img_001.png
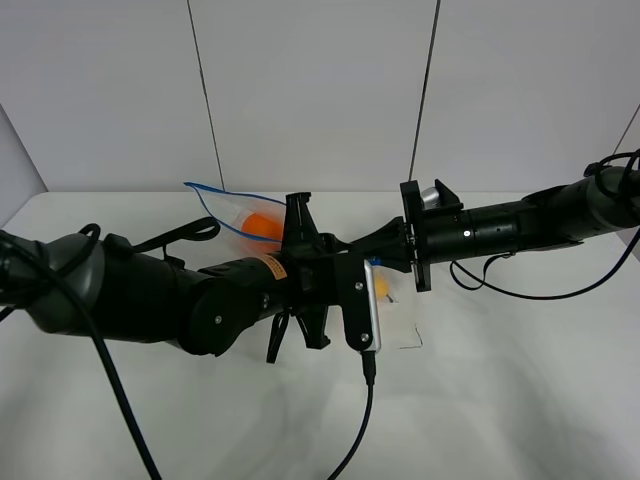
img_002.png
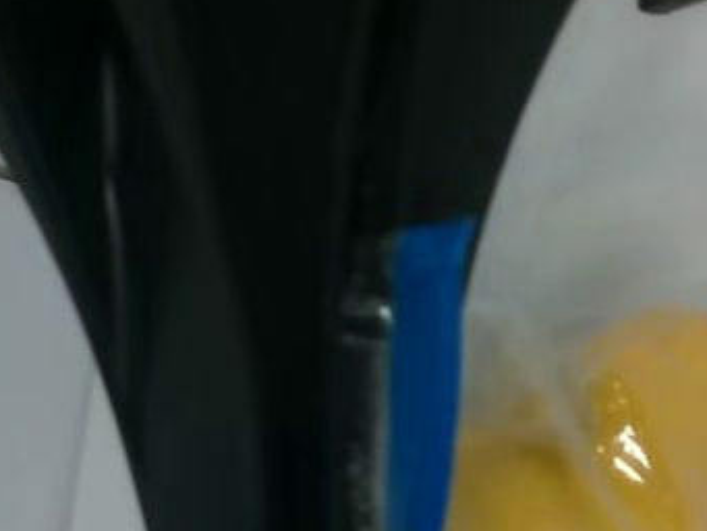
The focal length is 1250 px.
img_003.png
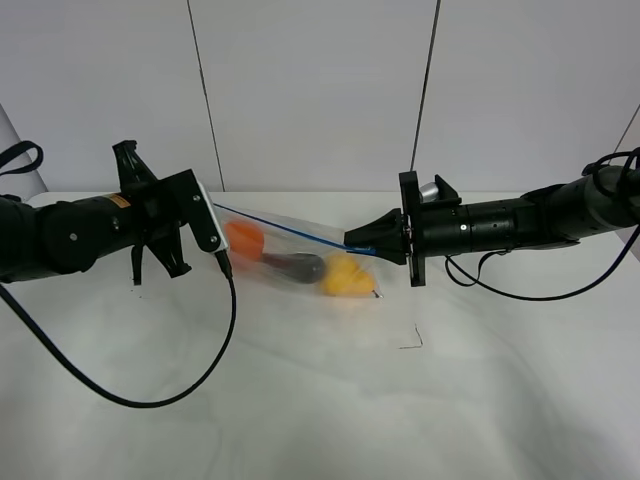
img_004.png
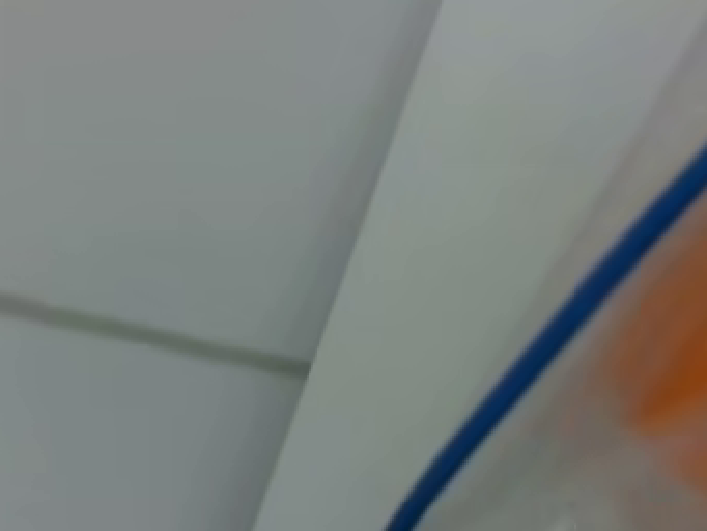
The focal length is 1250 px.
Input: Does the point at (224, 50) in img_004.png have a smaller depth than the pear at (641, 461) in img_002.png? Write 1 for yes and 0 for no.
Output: 0
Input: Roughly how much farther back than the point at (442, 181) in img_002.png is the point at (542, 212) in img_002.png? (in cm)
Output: 20.3 cm
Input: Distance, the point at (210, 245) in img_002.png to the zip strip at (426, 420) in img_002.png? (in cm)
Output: 2.4 cm
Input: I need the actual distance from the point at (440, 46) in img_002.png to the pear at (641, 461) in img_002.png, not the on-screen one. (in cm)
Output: 13.9 cm
